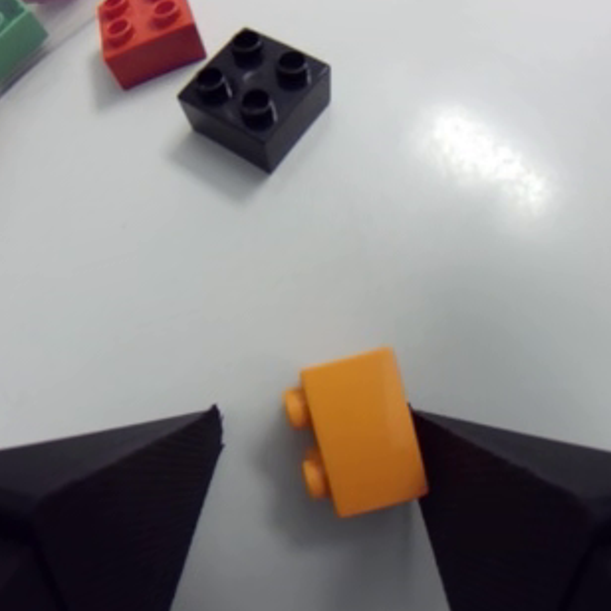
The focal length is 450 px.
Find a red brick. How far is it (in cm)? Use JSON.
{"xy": [151, 26], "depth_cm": 11.8}
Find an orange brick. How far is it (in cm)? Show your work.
Position in the image: (360, 433)
Endpoints: (315, 446), (410, 420)
Apparent size = √((410 - 315)² + (446 - 420)²) = 98 px
True size ≈ 2.0 cm
Depth = focal length · true size / apparent size = 450 · 2.0 / 98 = 9.2 cm
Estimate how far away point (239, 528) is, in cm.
11.1
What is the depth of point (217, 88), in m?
0.108
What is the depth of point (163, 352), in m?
0.120
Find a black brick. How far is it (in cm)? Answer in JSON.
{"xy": [256, 94], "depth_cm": 10.9}
